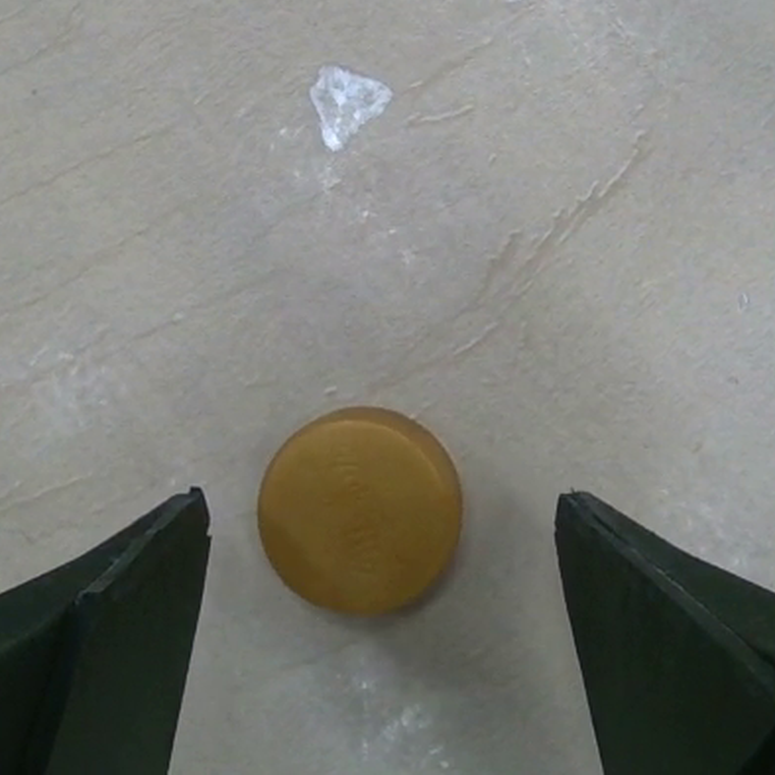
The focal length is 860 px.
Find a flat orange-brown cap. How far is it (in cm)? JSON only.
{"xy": [358, 510], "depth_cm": 16.5}
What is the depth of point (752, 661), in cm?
7.3
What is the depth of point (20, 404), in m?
0.19
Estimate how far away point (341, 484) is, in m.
0.17
